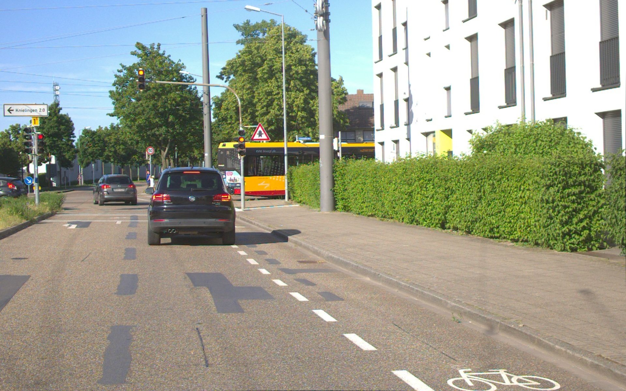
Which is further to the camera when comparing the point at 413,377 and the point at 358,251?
the point at 358,251

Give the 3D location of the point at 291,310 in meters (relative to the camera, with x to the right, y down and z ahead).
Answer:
(-0.21, 1.29, 12.26)

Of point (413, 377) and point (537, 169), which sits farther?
point (537, 169)

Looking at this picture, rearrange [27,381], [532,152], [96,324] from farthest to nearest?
[532,152] → [96,324] → [27,381]

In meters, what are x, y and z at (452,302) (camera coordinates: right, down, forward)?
(1.58, 1.23, 12.45)

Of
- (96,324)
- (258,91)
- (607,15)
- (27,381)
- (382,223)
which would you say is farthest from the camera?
(258,91)

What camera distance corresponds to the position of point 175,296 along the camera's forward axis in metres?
13.6

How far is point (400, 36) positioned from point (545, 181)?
26.9m

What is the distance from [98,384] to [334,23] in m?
29.6

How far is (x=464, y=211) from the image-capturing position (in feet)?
76.9

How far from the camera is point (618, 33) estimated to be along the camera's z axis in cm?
2459

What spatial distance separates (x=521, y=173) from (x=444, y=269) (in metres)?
4.49

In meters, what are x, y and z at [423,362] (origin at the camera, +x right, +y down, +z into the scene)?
(0.90, 1.36, 8.98)

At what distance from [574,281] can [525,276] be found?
3.02 ft

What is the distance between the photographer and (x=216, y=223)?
74.6 feet

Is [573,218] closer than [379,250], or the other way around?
[573,218]

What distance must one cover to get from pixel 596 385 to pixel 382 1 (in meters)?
40.4

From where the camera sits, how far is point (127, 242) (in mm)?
23458

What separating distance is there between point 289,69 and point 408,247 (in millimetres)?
57457

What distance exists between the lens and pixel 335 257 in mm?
19886

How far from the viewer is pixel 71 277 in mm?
15850

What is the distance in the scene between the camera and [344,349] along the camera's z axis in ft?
31.5

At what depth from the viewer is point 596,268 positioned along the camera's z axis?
14743 millimetres
